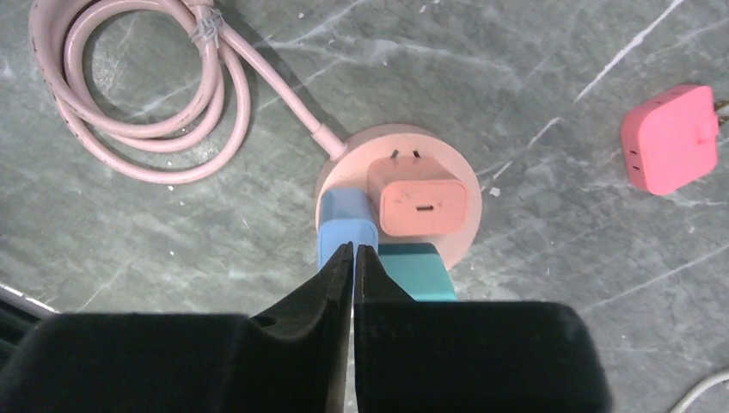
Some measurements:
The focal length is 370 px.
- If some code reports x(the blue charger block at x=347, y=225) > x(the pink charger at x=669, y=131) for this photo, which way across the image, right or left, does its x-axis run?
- left
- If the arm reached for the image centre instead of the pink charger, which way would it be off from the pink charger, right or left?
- left
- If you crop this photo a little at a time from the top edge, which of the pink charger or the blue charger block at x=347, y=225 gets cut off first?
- the pink charger
